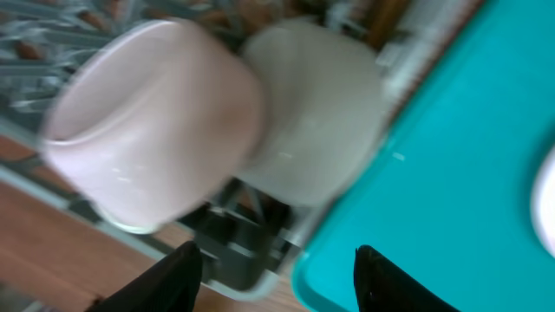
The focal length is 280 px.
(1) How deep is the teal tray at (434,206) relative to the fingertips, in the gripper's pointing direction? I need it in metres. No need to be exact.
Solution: 0.15m
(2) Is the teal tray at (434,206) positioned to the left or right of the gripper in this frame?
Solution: Right
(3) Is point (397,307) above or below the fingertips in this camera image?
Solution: Below
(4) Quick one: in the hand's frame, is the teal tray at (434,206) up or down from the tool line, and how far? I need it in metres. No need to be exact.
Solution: Down: 0.09m
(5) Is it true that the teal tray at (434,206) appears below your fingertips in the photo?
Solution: No
